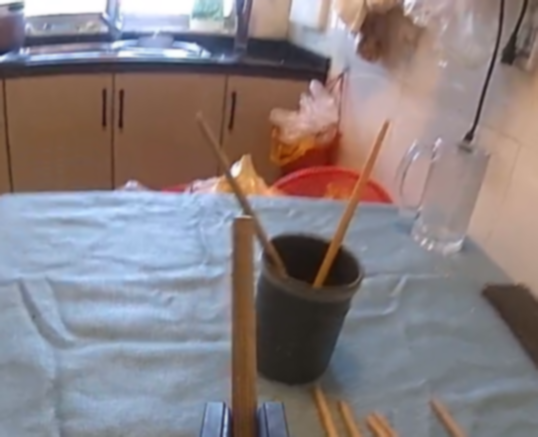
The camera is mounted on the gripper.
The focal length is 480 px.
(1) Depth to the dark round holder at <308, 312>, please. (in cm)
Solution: Approx. 34.5 cm.
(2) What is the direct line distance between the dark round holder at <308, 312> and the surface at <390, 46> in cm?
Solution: Approx. 102.3 cm.
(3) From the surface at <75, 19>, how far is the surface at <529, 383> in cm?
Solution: Approx. 209.3 cm.
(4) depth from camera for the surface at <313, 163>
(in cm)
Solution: Approx. 149.9 cm.
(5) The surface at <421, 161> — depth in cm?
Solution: Approx. 105.0 cm.
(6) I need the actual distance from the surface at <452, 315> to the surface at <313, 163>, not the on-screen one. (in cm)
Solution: Approx. 102.9 cm.
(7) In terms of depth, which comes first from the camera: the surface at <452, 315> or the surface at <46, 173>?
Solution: The surface at <452, 315>.
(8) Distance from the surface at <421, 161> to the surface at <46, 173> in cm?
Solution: Approx. 119.9 cm.
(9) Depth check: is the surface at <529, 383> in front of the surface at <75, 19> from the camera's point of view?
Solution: Yes.
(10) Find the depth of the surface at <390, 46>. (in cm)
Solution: Approx. 117.6 cm.
